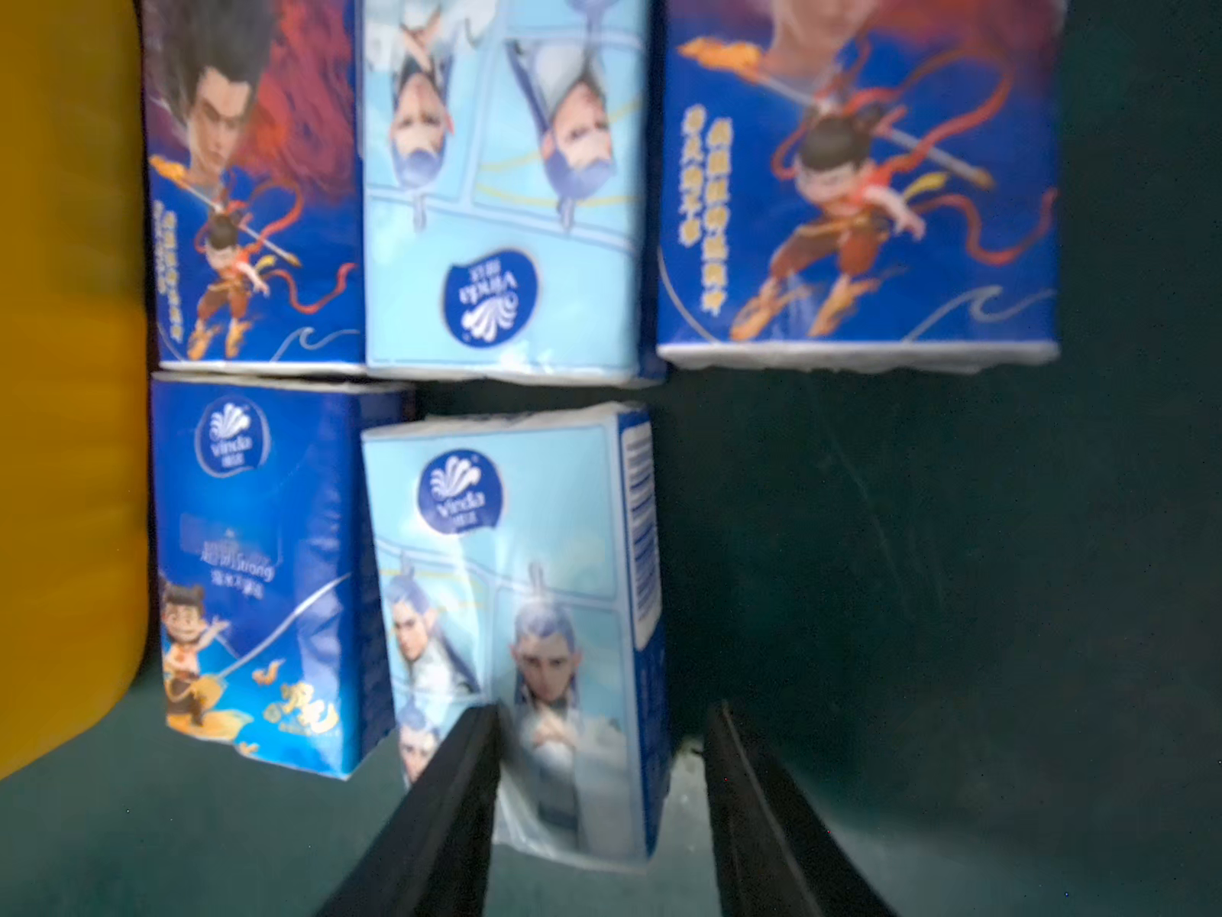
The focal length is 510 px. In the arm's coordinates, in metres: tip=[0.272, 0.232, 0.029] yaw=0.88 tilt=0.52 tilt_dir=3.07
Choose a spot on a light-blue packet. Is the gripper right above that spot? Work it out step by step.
Light-blue packet: pixel (557, 604)
Spot straight below the gripper: (583, 746)
Offset right in the picture ≈ -0.001 m
Offset up in the picture ≈ 0.028 m
Picture right, in the arm's axes = (cos(yaw), sin(yaw)) = (cos(0.88), sin(0.88)) = (0.637, 0.771)
Picture up, in the arm's axes = (-sin(yaw), cos(yaw)) = (-0.771, 0.637)
Move = offset right * picture right + offset up * picture up = -0.001 * (0.637, 0.771) + 0.028 * (-0.771, 0.637) = (-0.022, 0.017) m
New position = tip + move = (0.272, 0.232) + (-0.022, 0.017) = (0.250, 0.249) m
Length of the move = sqrt((-0.022)^2 + 0.017^2) = 0.028 m
Lined up (within 0.02 m)? 0.028 >= 0.02, so no
